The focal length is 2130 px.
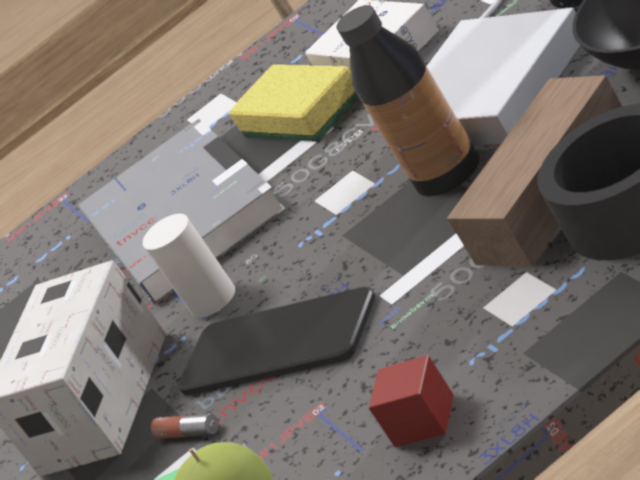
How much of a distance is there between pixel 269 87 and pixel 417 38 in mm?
128

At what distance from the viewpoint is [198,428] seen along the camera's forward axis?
1.43 metres

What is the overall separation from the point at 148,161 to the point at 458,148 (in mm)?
341

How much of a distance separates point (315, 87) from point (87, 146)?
6.489 ft

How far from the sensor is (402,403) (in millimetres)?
1298

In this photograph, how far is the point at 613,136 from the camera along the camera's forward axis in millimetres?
1406

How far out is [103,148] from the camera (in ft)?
11.80

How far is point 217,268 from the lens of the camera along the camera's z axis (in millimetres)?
1558

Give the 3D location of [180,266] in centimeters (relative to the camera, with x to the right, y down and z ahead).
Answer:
(-10.1, 1.9, 153.9)

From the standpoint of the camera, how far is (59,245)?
177.8cm

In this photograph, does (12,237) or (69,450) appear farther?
(12,237)

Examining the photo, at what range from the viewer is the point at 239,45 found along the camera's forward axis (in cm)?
364.3

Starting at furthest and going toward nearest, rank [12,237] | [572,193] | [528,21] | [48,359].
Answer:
[12,237]
[528,21]
[48,359]
[572,193]

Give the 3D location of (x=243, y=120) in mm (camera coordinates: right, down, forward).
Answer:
(-62, -98, 1738)

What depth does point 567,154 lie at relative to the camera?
4.592 ft

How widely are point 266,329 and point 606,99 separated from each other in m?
0.28

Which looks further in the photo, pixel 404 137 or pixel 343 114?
pixel 343 114

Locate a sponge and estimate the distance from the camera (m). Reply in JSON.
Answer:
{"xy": [295, 103], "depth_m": 1.695}

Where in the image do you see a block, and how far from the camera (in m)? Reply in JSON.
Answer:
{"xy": [509, 181], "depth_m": 1.413}
